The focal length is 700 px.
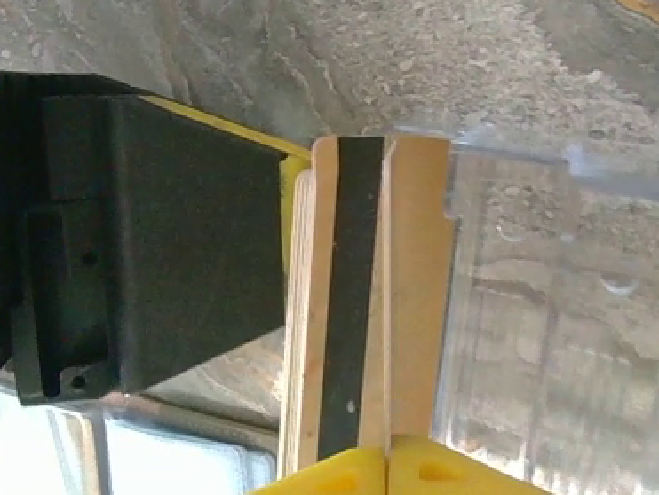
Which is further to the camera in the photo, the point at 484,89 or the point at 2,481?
the point at 2,481

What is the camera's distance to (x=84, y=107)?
136 millimetres

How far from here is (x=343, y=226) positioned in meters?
0.130

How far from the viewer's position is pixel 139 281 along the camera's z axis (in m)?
0.139

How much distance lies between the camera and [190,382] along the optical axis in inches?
9.27

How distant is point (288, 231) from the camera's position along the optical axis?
14.2 cm

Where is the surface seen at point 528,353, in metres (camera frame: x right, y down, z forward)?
(0.051, 0.027, 0.175)

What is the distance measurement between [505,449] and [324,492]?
119 millimetres

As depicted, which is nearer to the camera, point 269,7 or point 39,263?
point 39,263

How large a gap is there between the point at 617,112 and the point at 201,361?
0.107 metres

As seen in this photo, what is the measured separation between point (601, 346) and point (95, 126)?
4.91 inches

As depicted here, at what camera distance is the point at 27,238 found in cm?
13.9

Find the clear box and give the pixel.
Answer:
(642,357)

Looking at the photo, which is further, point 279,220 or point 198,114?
point 198,114

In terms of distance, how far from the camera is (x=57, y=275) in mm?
144

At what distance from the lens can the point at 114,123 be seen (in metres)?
0.132

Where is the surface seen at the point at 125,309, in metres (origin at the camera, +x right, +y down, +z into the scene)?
(-0.040, 0.012, 0.140)
